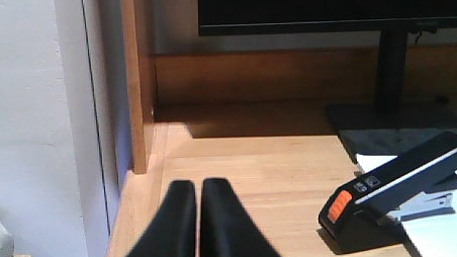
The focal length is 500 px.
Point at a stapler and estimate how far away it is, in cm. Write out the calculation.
Location: (363, 216)
Opposite edges: (384, 164), (412, 218)
Apparent size = √((412 - 384)² + (218 - 164)²) = 61 px
Actual size ≈ 5.8 cm
Depth = focal length × actual size / apparent size = 500 × 5.8 / 61 = 47.5 cm
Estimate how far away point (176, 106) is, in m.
0.784
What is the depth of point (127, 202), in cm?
52.9
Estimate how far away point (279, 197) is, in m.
0.535
